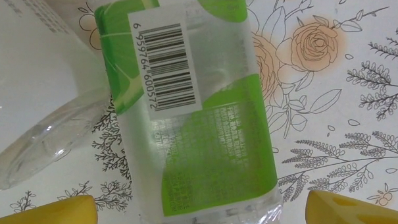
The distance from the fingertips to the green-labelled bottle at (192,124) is 0.03 meters.
